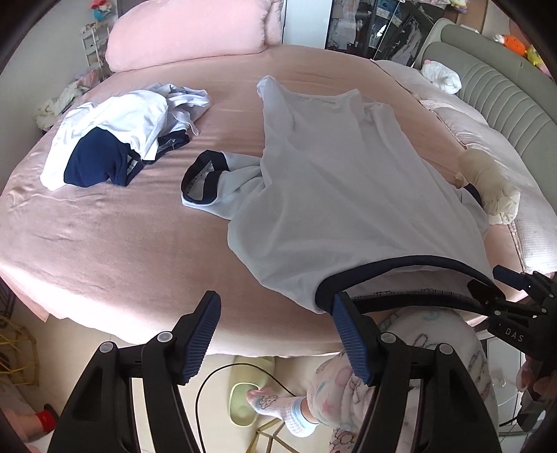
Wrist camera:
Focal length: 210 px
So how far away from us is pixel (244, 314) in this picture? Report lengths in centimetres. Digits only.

17.6

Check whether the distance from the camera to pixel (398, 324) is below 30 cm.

Yes

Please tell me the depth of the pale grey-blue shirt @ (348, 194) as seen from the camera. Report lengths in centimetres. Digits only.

22.4

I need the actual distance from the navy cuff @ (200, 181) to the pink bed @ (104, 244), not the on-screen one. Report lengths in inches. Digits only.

5.6

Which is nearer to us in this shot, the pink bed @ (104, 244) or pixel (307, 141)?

pink bed @ (104, 244)

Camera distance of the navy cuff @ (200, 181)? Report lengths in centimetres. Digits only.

23.4

